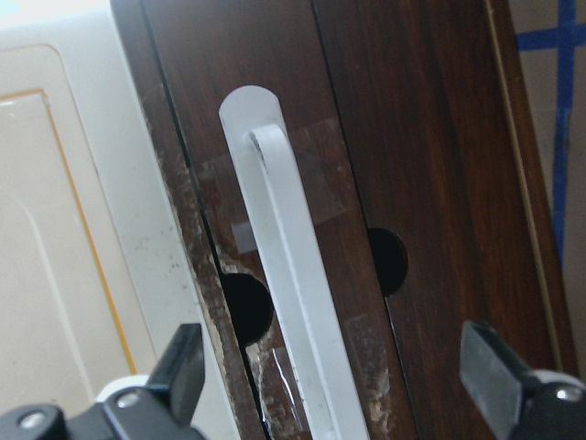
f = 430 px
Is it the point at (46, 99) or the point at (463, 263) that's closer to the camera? the point at (46, 99)
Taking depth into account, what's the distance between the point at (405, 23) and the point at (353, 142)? approximately 6.9cm
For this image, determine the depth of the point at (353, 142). approximately 22.9cm
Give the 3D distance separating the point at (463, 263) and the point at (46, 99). approximately 23.3cm
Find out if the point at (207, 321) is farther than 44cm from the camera nope
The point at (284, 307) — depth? approximately 22.0cm
